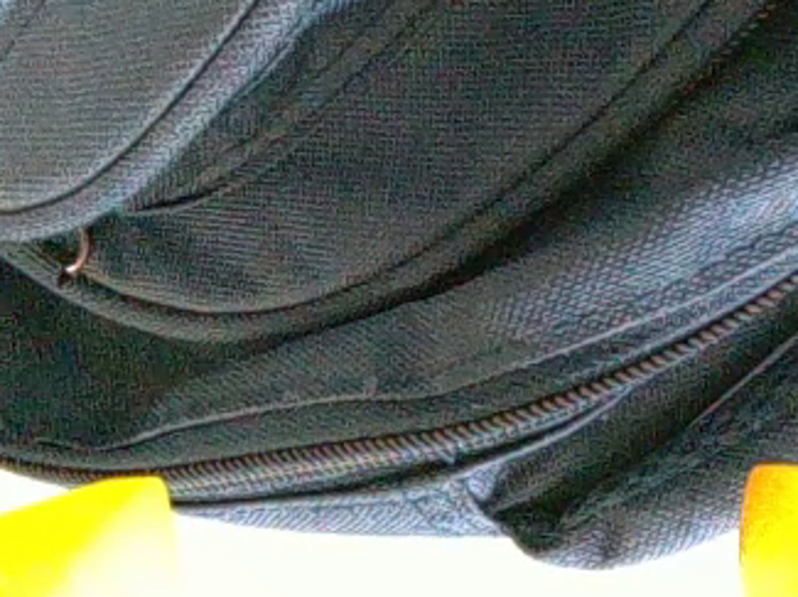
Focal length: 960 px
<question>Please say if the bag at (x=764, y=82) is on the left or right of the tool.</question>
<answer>Right</answer>
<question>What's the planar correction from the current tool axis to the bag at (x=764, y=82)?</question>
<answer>Right by 44 mm, up by 24 mm</answer>
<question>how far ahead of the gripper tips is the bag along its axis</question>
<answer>56 mm</answer>
